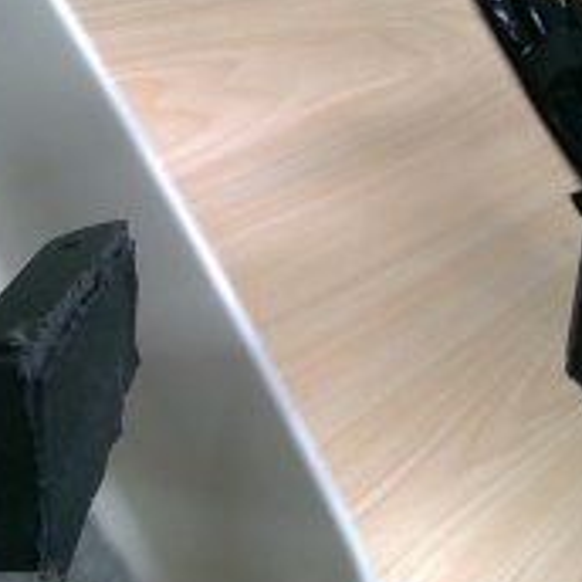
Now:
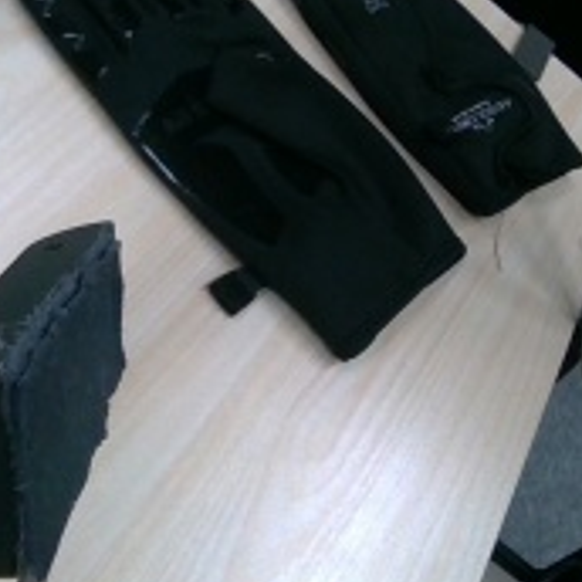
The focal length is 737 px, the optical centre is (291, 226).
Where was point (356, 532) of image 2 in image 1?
out of view
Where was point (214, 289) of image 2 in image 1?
[575, 197]
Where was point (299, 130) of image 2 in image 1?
out of view
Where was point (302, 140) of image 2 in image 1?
out of view
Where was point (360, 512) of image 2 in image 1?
out of view
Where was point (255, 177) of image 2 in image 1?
out of view
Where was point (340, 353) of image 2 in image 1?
out of view
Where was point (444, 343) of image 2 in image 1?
out of view
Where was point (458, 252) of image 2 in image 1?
out of view
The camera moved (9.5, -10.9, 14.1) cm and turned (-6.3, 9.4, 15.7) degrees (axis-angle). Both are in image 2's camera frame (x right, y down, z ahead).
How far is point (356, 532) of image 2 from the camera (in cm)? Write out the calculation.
In image 1: out of view, so can't triangulate
Depth by eye ≈ 23.1 cm
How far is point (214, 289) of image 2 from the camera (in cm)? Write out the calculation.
In image 1: (575, 197)
Lens distortion: small
Without the rotation = (575, 197) rotated by (6.3, -9.4, -15.7) degrees = (419, 62)
Disparity in y = 62 − 289 = -227 px
Pixels from centre = 62 − 226 = -164 px
Depth = (focal length × move down − pixels from centre × move ahead) / disparity = (737 × (-10.9) − (-164) × 14.1) / (-227) = (-8033.3 − (-2312.4)) / (-227) = -5720.9 / (-227) = 25.2 cm
